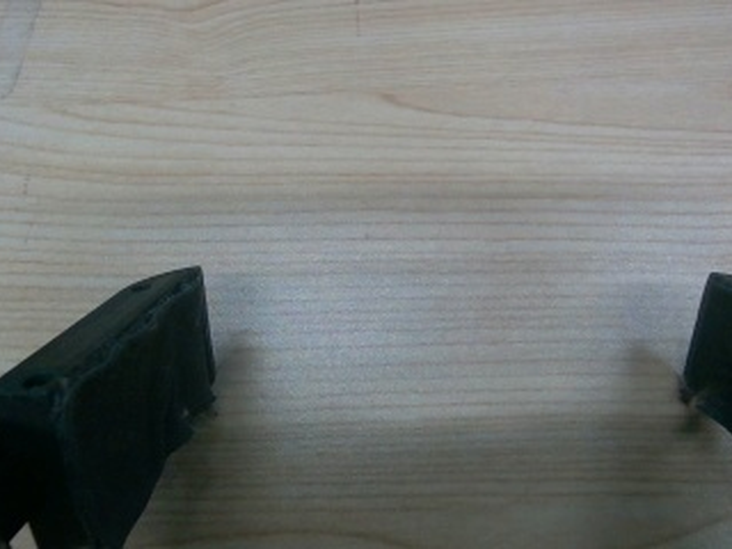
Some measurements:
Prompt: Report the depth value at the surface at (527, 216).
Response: ~116 mm

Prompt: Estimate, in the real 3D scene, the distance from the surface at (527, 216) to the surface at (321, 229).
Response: ~49 mm

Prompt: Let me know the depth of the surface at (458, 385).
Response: ~103 mm

